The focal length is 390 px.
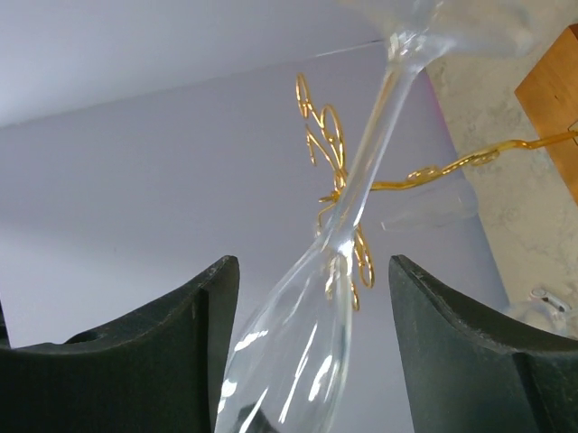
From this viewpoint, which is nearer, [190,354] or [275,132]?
[190,354]

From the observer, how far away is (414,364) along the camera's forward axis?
0.352 feet

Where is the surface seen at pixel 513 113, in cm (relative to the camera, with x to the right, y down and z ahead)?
(34.2, -15.8, 57.3)

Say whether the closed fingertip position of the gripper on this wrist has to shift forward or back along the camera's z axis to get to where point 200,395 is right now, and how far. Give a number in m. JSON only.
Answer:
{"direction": "back", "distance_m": 0.050}

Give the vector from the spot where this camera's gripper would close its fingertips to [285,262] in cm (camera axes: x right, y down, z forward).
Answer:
(-1.5, 7.1, 61.7)

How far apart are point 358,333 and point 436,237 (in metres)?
0.25

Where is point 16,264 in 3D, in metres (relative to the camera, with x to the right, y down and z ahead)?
(-0.509, 0.091, 0.766)

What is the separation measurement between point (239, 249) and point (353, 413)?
37.8 cm

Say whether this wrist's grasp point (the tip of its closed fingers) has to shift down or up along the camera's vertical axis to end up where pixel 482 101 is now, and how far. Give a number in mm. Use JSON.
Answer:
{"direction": "up", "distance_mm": 212}

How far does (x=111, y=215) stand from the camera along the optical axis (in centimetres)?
77.7

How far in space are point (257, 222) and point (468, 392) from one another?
714 mm

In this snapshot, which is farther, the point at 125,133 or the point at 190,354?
the point at 125,133

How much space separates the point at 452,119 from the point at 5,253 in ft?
2.92

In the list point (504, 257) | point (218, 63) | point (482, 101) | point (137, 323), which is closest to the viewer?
point (137, 323)

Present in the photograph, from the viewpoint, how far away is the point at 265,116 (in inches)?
31.70

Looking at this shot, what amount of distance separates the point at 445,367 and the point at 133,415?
6.1 centimetres

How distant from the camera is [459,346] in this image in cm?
7.3

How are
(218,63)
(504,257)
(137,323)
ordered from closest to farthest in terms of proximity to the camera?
(137,323)
(504,257)
(218,63)

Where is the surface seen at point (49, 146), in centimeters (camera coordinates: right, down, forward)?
(-46.1, -13.5, 78.9)

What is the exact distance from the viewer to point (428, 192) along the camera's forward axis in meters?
0.78

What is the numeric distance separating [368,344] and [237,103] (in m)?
0.54

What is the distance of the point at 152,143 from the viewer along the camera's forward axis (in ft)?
2.60

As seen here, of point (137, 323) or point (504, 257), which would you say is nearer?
point (137, 323)

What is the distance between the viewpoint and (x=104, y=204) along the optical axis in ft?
2.56

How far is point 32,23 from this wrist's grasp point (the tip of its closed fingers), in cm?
60.8

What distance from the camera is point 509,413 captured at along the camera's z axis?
5.7 centimetres

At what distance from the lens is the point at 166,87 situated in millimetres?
797
